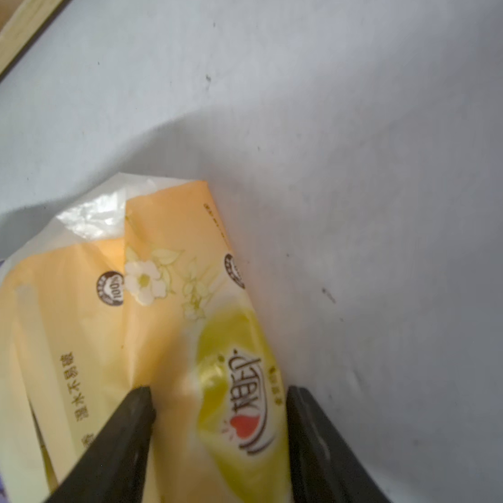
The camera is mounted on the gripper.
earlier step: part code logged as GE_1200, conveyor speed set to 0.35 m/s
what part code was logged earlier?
GE_1200
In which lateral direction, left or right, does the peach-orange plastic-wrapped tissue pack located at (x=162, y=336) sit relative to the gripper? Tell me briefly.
left
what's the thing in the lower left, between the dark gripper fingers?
a plastic-wrapped tissue pack
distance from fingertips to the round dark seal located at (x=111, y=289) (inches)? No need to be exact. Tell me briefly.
Around 2 inches, I'd say.
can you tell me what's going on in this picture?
a dark two-fingered gripper is positioned around a peach-orange plastic-wrapped pack with flowers and asian characters on it, lying on a plain greyish surface.
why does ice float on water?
ice is less dense than liquid water because its molecules spread out into an open crystal structure when it freezes.
